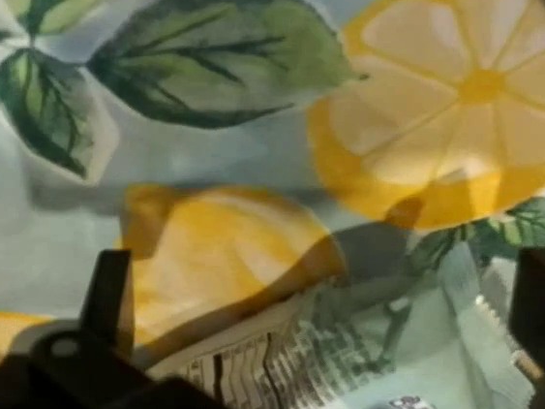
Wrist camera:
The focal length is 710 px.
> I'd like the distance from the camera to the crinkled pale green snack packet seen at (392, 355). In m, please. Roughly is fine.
approx. 0.16 m
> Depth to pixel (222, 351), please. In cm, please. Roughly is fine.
approx. 19 cm
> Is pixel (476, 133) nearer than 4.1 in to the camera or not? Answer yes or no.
no
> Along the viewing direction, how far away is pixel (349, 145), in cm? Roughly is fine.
approx. 17 cm
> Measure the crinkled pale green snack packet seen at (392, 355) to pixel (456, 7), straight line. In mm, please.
approx. 74 mm
